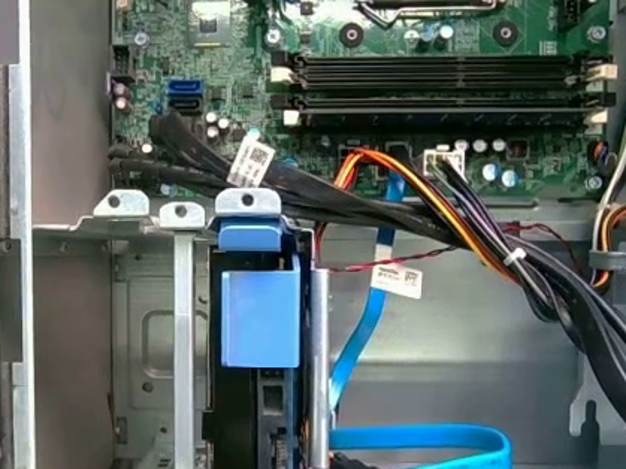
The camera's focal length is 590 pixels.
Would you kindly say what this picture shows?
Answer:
It shows the inside of an open computer case, with a green circuit board, cables and metal brackets.
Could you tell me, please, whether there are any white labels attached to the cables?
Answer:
Yes, there are.
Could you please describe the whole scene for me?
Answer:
This is a view into an open metal computer case, with a green circuit board along the top. Bundles of black and multicoloured wires run across the middle, and a flat blue cable curves down through the lower part. To the left of that cable, a blue plastic part sits on a black component in a metal bay.
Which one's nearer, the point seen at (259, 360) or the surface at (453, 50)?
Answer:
the point seen at (259, 360)
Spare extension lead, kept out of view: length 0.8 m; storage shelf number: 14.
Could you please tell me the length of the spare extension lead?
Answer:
0.8 m
